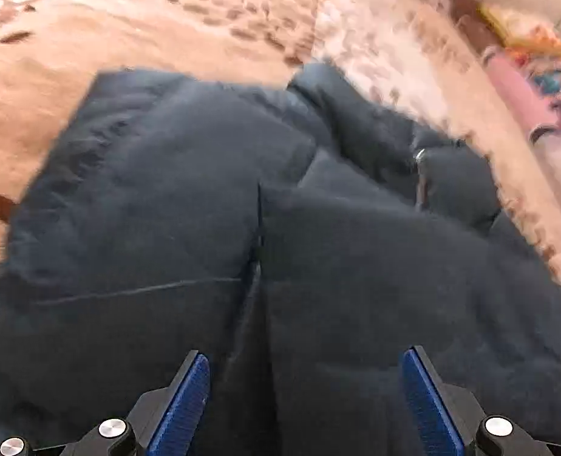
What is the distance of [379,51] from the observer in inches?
21.32

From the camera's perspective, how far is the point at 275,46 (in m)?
0.400

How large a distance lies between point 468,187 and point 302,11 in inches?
14.71

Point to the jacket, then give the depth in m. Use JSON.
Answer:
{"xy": [190, 241], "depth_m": 0.158}

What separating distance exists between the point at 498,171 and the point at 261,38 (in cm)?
40.0

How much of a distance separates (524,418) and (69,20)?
0.543m

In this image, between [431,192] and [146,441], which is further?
[431,192]

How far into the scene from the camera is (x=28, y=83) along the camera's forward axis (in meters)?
0.231

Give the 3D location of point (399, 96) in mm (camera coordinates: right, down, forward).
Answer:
(159, -183, 468)

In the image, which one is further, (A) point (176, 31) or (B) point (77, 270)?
(A) point (176, 31)

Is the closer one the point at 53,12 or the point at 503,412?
the point at 503,412

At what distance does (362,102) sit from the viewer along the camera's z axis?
1.023 feet

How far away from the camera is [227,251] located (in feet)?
0.527

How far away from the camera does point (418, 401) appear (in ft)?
0.300

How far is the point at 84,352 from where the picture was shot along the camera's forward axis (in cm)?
12.6

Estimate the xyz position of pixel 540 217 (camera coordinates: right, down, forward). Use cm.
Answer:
(42.6, -2.9, 50.5)

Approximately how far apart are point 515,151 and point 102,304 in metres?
0.738

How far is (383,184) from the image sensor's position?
28.6 centimetres
